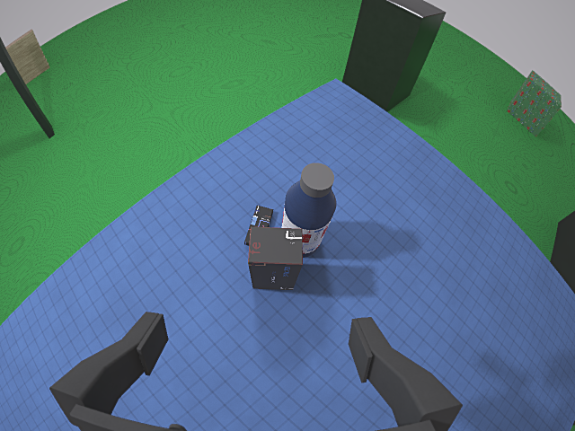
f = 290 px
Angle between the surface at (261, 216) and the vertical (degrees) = 90
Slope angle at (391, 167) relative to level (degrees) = 0
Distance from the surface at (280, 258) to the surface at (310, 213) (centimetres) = 5.2
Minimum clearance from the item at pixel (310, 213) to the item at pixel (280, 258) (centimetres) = 0.9
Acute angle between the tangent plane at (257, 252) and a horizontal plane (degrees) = 0
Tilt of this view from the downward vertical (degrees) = 28
